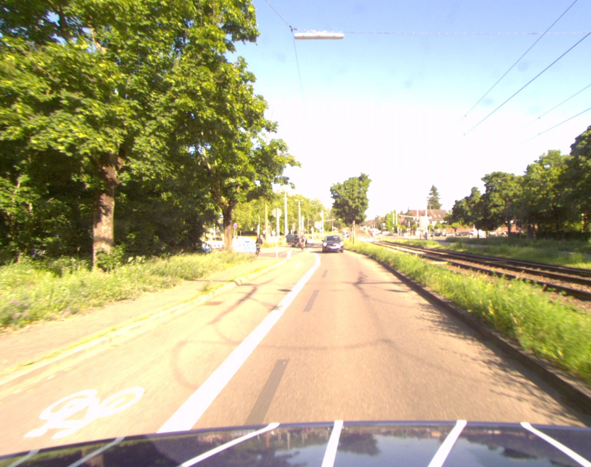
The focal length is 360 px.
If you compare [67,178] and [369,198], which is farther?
[369,198]

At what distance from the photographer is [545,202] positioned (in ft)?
133

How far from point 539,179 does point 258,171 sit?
36.9 metres

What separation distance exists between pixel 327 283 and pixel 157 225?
12.9m

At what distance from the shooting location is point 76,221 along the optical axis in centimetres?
1650

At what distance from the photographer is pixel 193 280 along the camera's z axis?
12.8 meters

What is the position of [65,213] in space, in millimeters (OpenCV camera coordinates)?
(-8166, -688, 14335)

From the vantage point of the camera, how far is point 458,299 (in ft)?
23.6

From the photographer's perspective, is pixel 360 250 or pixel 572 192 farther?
pixel 572 192

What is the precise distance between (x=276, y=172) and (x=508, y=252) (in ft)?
51.4

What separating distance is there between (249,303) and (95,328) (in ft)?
11.7

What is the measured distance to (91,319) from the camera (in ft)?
25.5

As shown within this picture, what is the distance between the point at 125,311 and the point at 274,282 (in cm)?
576

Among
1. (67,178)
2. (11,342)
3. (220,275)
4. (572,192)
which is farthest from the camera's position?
(572,192)

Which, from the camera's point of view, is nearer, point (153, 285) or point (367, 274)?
point (153, 285)

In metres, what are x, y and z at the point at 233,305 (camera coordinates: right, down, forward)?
(-1.49, 1.81, 9.38)

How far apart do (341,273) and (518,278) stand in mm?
7027

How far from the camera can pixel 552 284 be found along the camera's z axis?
37.5 ft

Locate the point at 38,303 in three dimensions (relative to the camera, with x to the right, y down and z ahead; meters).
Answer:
(-4.90, 1.36, 7.73)

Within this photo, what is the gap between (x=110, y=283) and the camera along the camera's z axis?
33.5ft

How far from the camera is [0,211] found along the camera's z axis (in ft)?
39.8

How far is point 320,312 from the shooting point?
8.01 m

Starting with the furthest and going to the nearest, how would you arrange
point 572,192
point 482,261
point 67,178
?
1. point 572,192
2. point 482,261
3. point 67,178
